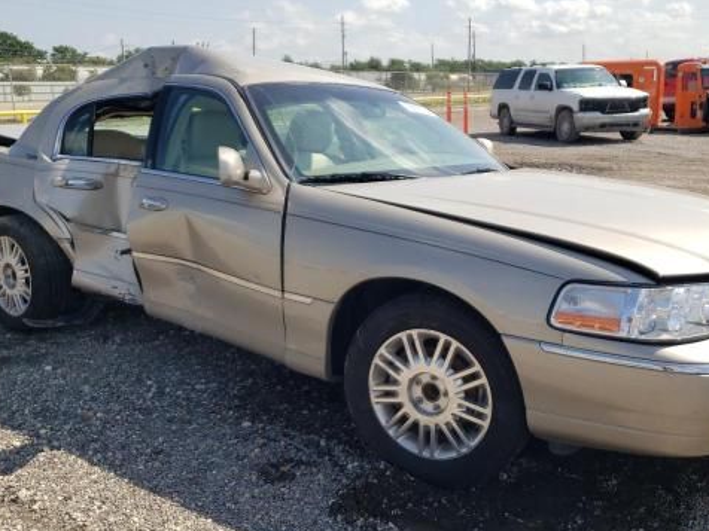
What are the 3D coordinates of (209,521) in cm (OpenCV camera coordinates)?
(-54, 96, 289)

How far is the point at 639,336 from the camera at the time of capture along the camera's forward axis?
2482mm

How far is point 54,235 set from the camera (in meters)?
4.64

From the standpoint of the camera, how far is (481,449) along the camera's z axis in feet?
9.40

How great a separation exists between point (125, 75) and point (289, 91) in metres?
1.26

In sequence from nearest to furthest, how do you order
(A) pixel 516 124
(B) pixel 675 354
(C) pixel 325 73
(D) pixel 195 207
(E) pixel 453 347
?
1. (B) pixel 675 354
2. (E) pixel 453 347
3. (D) pixel 195 207
4. (C) pixel 325 73
5. (A) pixel 516 124

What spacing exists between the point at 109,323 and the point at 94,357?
607 mm

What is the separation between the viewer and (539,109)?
1892 centimetres

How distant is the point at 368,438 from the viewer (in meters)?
3.20

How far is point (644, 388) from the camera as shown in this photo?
8.06 ft

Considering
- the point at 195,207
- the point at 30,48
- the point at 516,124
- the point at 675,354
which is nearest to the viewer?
the point at 675,354

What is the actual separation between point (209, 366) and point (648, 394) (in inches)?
103

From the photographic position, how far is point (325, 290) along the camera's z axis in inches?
126

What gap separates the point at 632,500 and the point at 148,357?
110 inches

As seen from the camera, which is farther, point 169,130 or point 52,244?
point 52,244

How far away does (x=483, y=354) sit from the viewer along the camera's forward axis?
2.77 meters

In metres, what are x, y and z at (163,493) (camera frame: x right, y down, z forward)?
(-0.76, 0.91, 3.09)

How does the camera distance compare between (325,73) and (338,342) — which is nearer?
(338,342)

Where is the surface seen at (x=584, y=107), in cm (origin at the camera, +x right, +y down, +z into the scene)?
(544, -373, 1775)

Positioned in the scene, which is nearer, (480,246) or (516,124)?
(480,246)

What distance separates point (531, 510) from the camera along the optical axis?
290 centimetres

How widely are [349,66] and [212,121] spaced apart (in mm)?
57345

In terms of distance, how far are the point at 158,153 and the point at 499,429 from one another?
89.9 inches
